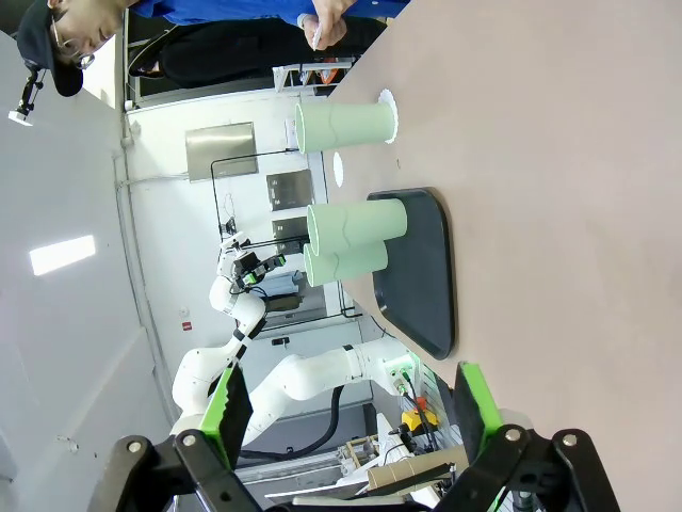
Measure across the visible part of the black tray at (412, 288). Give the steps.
True size ≈ 26.6 cm
Opposite edges: (405, 190), (419, 344)
Apparent size = √((419 − 405)² + (344 − 190)²) = 155 px
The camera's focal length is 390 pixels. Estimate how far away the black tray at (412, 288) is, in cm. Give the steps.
Depth = focal length × true size / apparent size = 390 × 26.6 / 155 = 66.9 cm
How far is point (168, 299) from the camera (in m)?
4.104
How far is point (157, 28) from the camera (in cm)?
347.2
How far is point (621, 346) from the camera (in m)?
0.253
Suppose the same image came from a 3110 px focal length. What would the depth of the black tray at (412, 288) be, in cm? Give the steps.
Depth = focal length × true size / apparent size = 3110 × 26.6 / 155 = 533.7 cm
